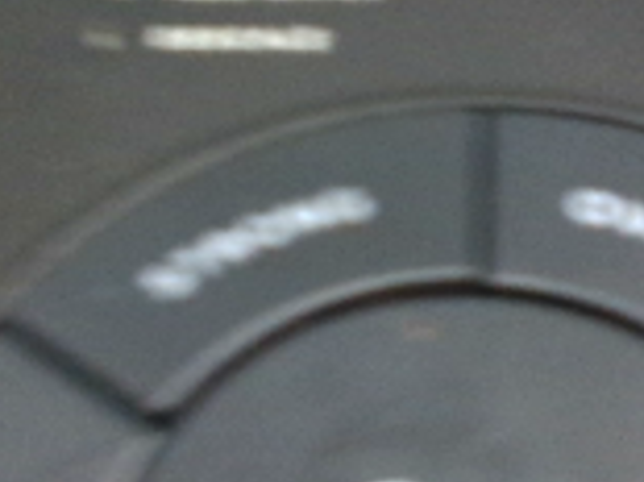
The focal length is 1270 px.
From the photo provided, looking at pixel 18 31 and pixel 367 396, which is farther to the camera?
pixel 18 31

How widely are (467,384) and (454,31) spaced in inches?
1.05

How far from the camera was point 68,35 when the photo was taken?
89 mm

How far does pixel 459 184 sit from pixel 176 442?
0.023 m

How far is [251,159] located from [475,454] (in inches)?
0.95

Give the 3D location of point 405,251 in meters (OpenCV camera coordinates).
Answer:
(0.005, 0.001, 0.074)

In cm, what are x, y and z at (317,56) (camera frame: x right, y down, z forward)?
(0.0, -1.2, 8.5)

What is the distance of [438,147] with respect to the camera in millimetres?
78

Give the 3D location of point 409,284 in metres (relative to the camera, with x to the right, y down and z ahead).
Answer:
(0.005, 0.003, 0.073)

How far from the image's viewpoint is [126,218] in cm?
7.9

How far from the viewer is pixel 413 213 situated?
0.076 meters

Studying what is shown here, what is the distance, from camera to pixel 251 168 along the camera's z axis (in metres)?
0.080

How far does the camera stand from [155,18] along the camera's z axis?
0.291ft

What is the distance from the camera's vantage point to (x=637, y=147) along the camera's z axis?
0.077 meters

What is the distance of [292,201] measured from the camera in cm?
7.8

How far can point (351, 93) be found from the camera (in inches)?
3.26

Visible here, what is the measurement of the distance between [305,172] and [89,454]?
22mm

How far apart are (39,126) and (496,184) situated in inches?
1.22
